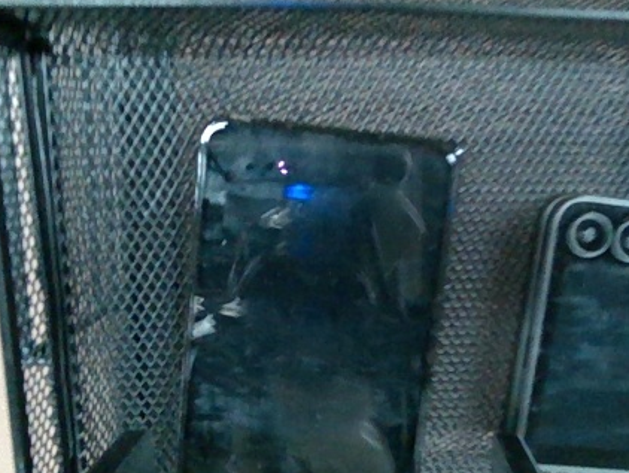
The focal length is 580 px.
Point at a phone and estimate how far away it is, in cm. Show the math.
Position in the image: (324, 221)
Opposite edges: (190, 353), (424, 379)
Span in pixels = √((424 - 190)² + (379 - 353)²) = 235 px
Physical span ≈ 6.6 cm
Depth = focal length · physical span / span in pixels = 580 · 6.6 / 235 = 16.3 cm
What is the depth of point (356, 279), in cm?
15.9
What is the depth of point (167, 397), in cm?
20.9
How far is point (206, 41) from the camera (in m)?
0.15
